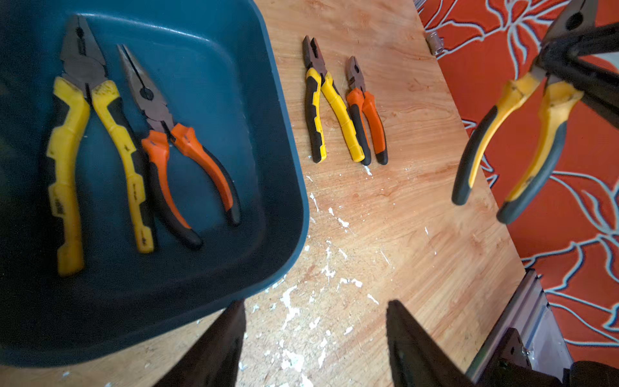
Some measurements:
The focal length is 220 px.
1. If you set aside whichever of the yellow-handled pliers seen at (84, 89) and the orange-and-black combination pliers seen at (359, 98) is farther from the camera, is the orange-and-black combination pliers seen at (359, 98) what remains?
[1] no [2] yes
[1] no
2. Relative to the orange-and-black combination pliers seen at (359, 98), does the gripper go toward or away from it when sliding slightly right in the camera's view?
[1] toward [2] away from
[1] toward
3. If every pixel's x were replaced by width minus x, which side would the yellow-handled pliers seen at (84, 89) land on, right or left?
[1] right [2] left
[1] right
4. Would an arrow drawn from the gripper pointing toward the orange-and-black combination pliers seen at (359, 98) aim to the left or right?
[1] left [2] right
[2] right
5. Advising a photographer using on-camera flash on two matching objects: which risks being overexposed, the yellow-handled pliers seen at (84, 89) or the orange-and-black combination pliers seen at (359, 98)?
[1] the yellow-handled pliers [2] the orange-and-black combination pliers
[1] the yellow-handled pliers
